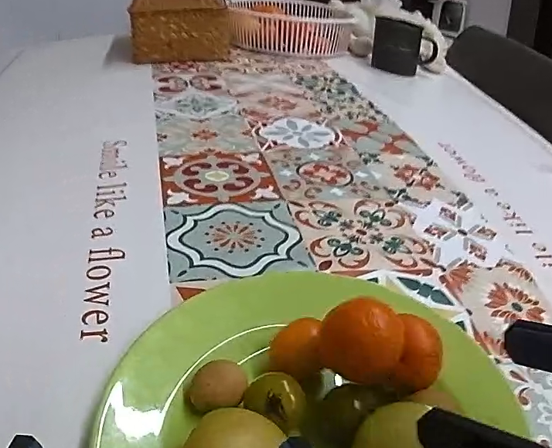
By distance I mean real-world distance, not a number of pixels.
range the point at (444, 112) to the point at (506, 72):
0.256 metres
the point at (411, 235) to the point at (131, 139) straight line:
0.291 metres
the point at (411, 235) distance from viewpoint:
0.379 metres
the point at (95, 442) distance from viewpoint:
0.175 metres
